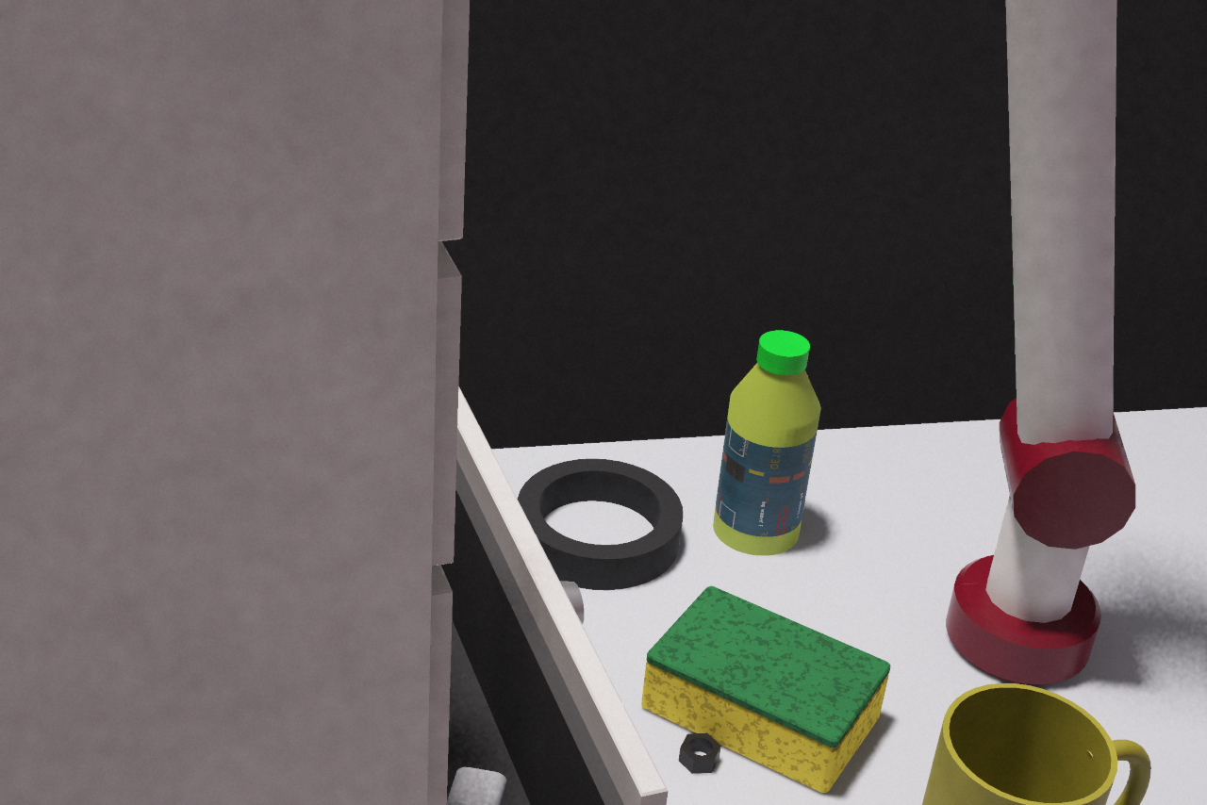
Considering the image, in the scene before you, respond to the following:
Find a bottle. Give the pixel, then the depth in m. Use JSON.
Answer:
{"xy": [768, 450], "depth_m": 0.981}

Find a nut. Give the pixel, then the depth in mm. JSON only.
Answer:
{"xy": [701, 746], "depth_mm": 876}

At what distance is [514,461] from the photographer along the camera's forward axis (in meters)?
1.09

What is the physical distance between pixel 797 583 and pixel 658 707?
0.15m

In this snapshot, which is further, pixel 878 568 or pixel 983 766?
pixel 878 568

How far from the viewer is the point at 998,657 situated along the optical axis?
0.93 m

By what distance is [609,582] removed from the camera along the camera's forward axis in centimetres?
98.2

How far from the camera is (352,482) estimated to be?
1.725 feet

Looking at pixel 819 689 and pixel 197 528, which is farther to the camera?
pixel 819 689

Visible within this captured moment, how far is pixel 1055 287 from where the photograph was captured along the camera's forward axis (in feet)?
2.69

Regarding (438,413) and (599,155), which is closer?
(438,413)

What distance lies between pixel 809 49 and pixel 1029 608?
45.6 centimetres

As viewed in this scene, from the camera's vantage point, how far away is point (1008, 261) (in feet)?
4.33

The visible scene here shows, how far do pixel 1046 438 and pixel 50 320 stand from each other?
570mm

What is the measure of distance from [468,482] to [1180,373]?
0.78 meters

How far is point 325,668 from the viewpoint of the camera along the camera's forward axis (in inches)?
22.24

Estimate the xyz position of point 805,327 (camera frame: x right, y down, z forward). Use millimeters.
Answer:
(162, -60, 1313)

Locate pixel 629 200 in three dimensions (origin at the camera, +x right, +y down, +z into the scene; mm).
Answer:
(19, -150, 1217)

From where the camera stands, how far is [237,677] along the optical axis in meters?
0.55
